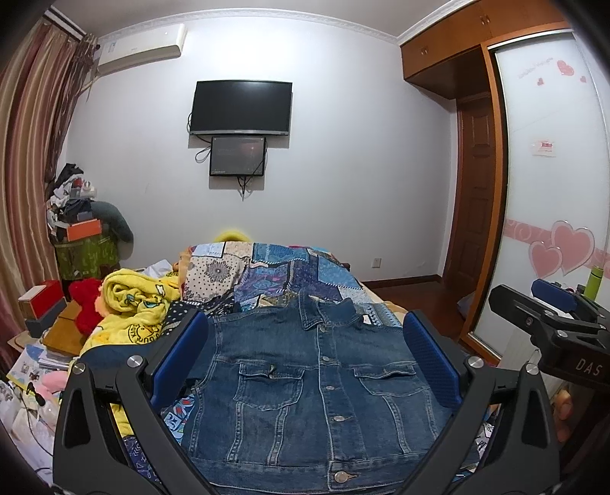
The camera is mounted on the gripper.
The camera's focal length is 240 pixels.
measured depth of the surface at x=190, y=187 (millimeters) = 1522
the surface at x=346, y=324 z-depth (millimeters) = 573
farther one between the surface at x=290, y=80 and the surface at x=368, y=344 = surface at x=290, y=80
depth of the surface at x=142, y=88 (millimeters) = 1176
the surface at x=160, y=264 camera depth (millimeters) = 1048
measured depth of the surface at x=387, y=133 (millimeters) = 1763
